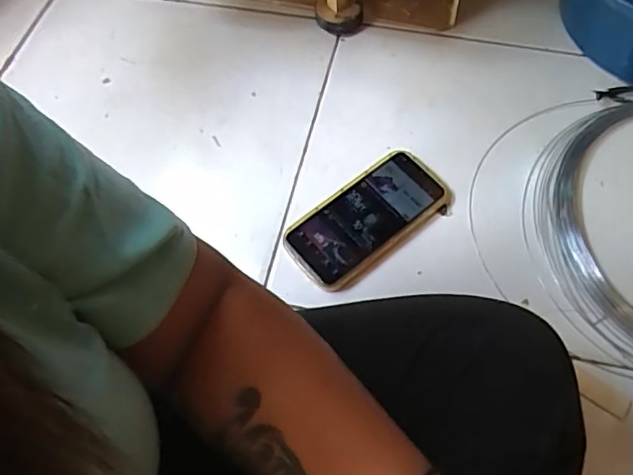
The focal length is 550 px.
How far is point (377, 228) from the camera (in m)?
0.575
